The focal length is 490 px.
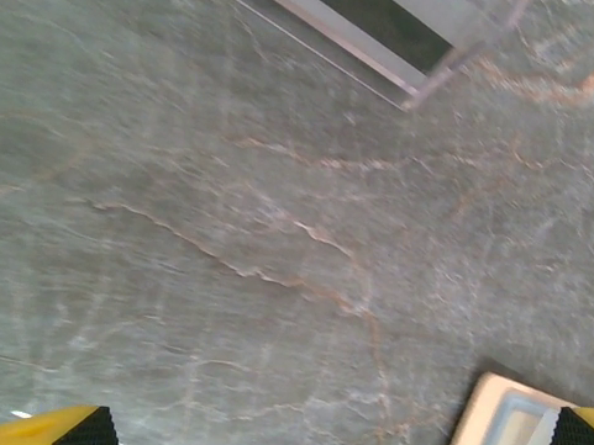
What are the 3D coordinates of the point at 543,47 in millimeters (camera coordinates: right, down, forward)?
(100, -71, 194)

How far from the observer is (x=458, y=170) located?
186 millimetres

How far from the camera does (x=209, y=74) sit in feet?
0.521

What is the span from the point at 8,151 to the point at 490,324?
0.181 meters

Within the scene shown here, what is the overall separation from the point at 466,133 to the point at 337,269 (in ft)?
0.240

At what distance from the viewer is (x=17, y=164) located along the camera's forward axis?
14.6 centimetres

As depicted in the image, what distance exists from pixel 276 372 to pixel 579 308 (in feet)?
0.458

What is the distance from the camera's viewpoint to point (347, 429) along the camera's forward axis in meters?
0.178

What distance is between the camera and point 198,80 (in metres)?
0.158

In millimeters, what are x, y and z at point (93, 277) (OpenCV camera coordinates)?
(-63, 17, 152)

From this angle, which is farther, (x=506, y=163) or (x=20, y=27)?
(x=506, y=163)

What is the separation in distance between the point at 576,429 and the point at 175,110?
13.6cm

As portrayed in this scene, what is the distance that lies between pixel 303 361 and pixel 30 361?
0.086 meters

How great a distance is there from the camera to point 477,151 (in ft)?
0.616

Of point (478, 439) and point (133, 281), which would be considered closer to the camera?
point (133, 281)

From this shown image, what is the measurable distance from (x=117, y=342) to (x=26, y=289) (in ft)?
0.101

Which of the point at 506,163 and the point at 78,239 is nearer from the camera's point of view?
the point at 78,239

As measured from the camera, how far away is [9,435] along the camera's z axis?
0.256 feet

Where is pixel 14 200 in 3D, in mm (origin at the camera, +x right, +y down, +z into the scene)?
(-82, -6, 146)

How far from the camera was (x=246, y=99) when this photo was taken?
163mm

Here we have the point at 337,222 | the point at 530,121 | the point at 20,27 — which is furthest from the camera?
the point at 530,121

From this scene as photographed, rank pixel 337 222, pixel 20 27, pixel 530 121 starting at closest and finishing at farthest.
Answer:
pixel 20 27 → pixel 337 222 → pixel 530 121

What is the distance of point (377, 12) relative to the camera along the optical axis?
154mm
